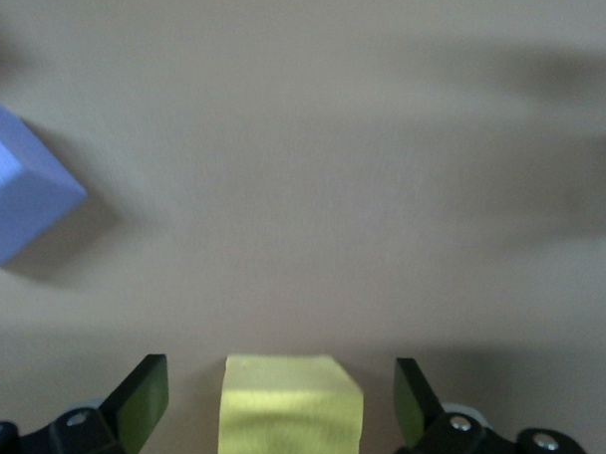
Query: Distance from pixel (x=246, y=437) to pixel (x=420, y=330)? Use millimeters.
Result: 119mm.
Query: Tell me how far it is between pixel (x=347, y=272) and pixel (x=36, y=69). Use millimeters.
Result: 205mm.
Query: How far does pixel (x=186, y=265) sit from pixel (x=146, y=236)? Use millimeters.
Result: 27mm.
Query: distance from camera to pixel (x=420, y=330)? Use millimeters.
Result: 223mm.
